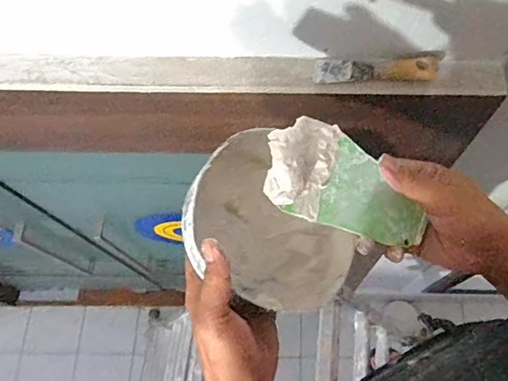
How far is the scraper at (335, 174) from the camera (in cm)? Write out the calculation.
Endpoints: (267, 171), (427, 223)
True size ≈ 14.1 cm
Apparent size = sqrt((427 - 267)^2 + (223 - 171)^2) = 168 px
Focal length ≈ 480 px
Distance = focal length * true size / apparent size = 480 * 14.1 / 168 = 40.3 cm
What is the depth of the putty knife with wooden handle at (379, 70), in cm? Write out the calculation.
Endpoints: (317, 70), (440, 67)
True size ≈ 15.8 cm
Apparent size = sqrt((440 - 317)^2 + (70 - 67)^2) = 123 px
Distance = focal length * true size / apparent size = 480 * 15.8 / 123 = 61.7 cm
